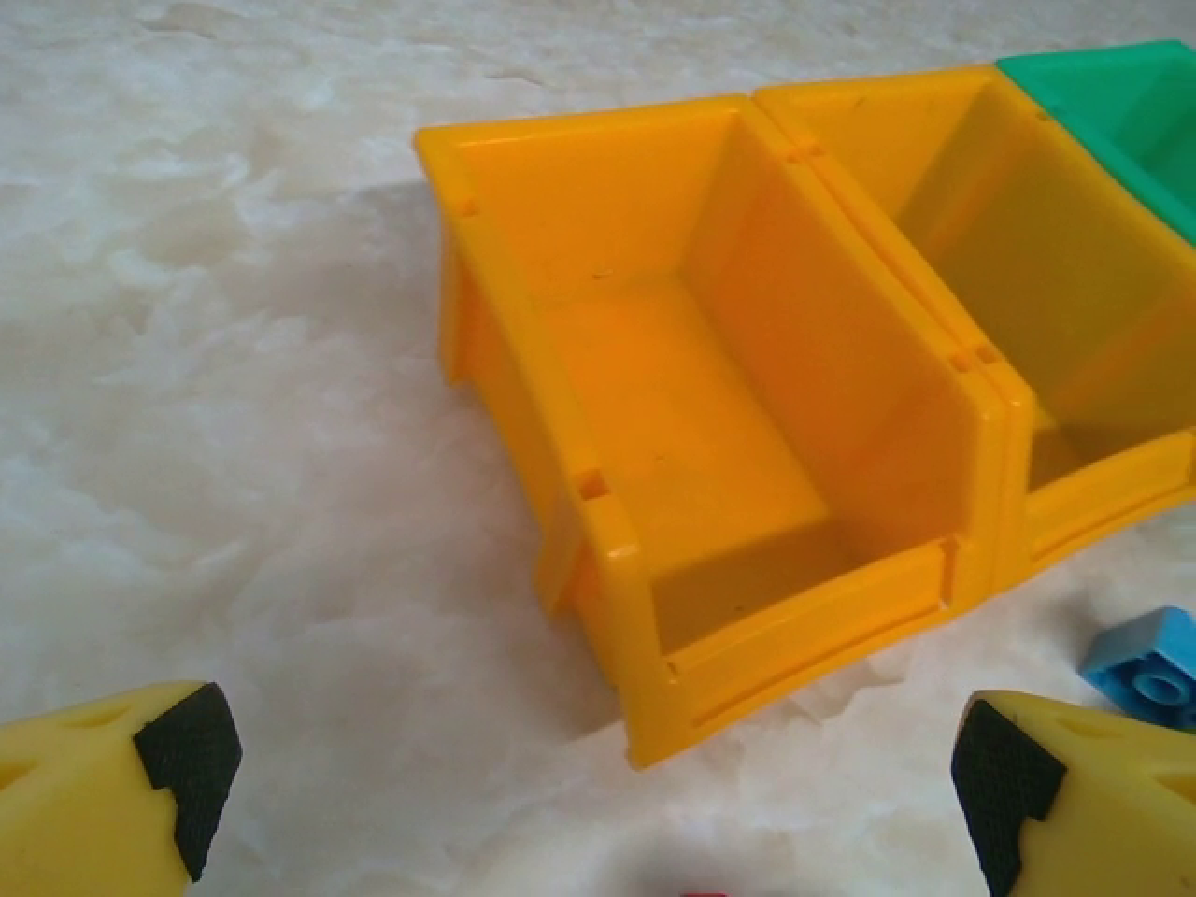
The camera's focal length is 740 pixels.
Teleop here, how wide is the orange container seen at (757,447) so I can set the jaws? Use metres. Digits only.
0.13
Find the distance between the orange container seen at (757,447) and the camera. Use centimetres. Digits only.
27
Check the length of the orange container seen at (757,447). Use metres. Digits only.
0.18
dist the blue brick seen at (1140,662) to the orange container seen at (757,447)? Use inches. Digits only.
5
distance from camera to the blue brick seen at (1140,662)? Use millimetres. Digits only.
232
